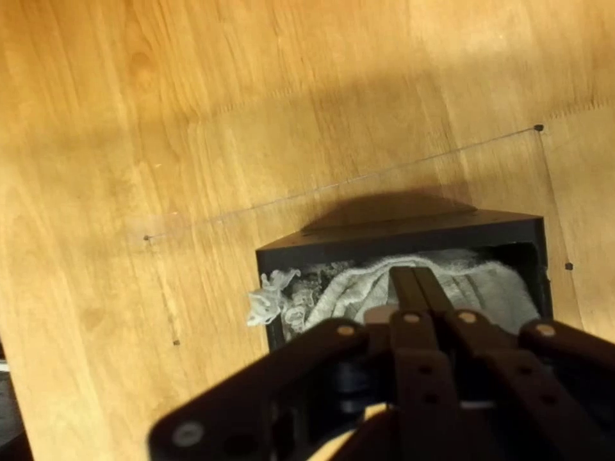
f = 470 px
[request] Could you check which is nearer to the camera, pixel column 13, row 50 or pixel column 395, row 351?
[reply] pixel column 395, row 351
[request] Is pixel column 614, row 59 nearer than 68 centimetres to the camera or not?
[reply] Yes.
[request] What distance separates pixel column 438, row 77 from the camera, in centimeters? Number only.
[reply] 33.5
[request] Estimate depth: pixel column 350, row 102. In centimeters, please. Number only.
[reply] 34.6
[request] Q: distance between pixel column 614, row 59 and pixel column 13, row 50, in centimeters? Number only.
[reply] 44.9
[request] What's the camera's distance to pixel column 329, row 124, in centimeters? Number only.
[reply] 35.0
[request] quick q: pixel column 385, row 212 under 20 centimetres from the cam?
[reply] No.
